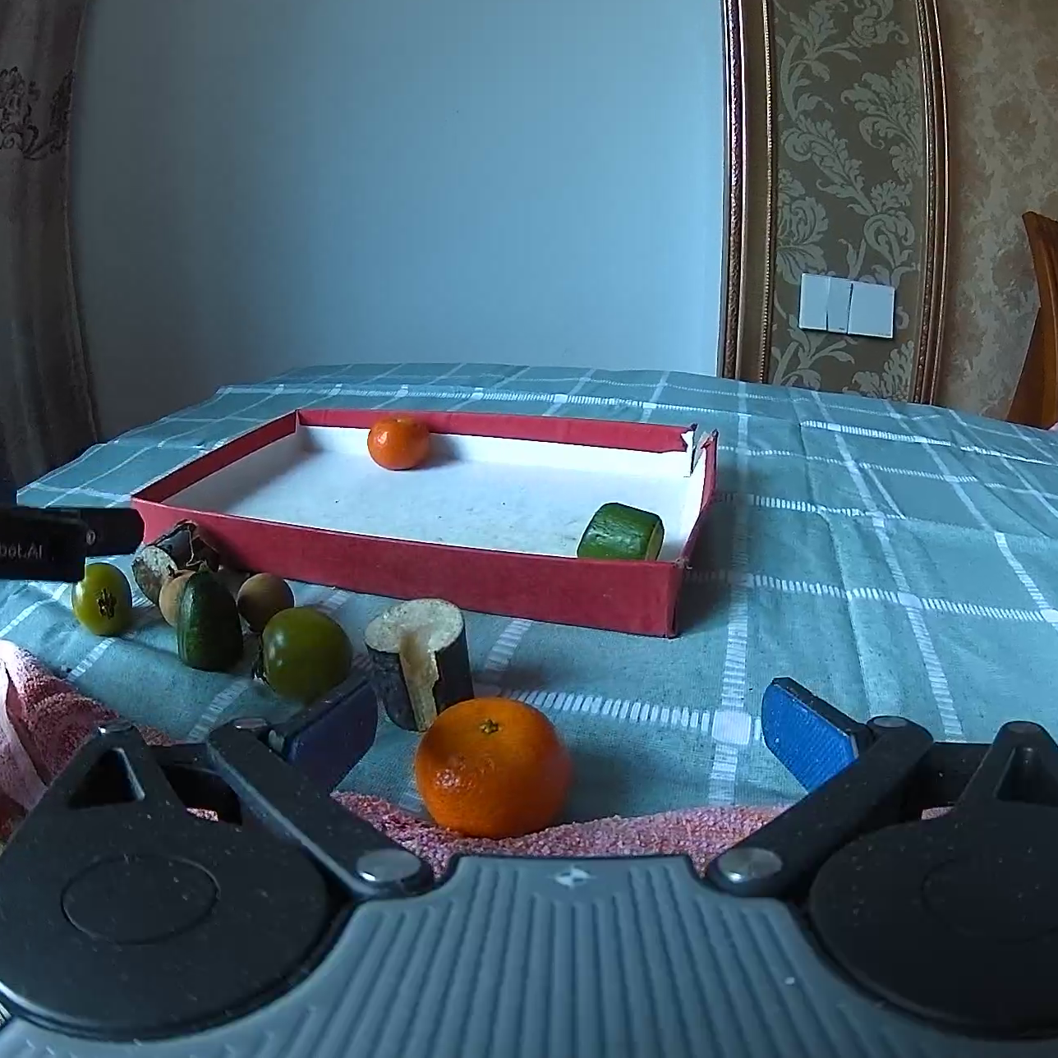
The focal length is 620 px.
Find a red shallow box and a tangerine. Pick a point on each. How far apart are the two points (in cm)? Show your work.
Red shallow box: at (445, 565), depth ≈ 25.5 cm
Tangerine: at (398, 443), depth ≈ 40.4 cm
Offset across the image ≈ 9.9 cm
Depth offset = 40.4 − 25.5 = 14.9 cm
Straight-line distance = √(offset across the image² + depth offset²) = √(9.9² + 14.9²) = 17.9 cm
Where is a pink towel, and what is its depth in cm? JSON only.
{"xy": [659, 827], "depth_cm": 14.8}
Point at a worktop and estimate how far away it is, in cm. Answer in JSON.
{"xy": [945, 525], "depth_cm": 34.8}
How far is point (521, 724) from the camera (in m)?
0.159
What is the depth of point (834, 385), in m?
0.928
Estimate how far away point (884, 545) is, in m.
0.324
